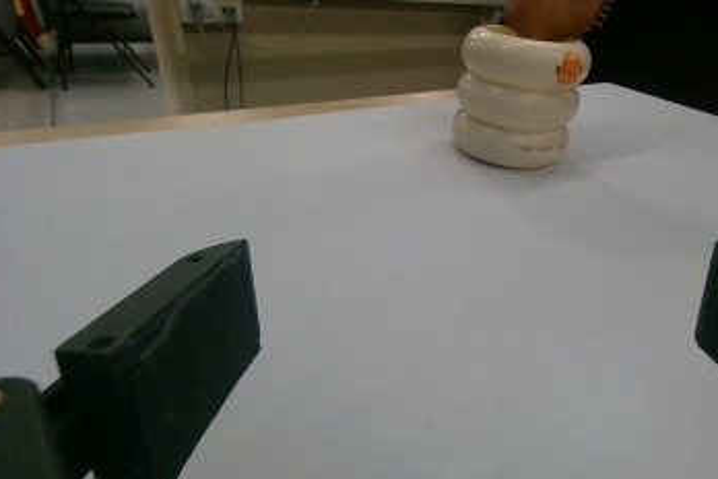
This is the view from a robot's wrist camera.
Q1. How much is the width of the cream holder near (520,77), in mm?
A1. roughly 98 millimetres

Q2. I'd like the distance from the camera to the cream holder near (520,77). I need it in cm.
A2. roughly 33.0 centimetres

